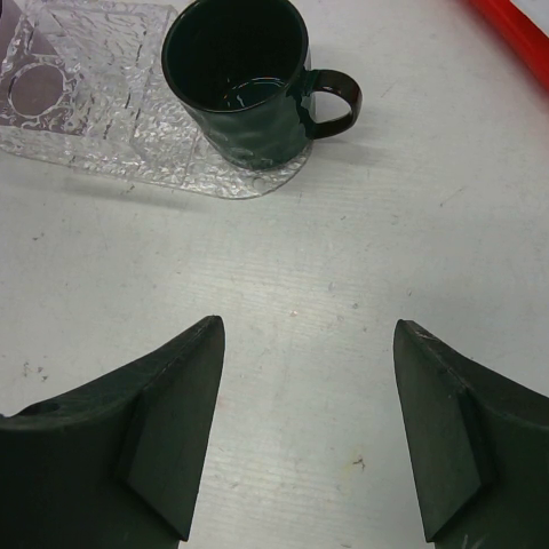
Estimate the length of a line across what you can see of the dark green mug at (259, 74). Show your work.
Actual span ≈ 8.3 cm
Opposite edges: (198, 125), (307, 35)
Span in pixels = √((307 − 198)² + (125 − 35)²) = 141 px
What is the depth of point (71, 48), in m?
0.283
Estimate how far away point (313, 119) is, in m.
0.316
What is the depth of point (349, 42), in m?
0.360
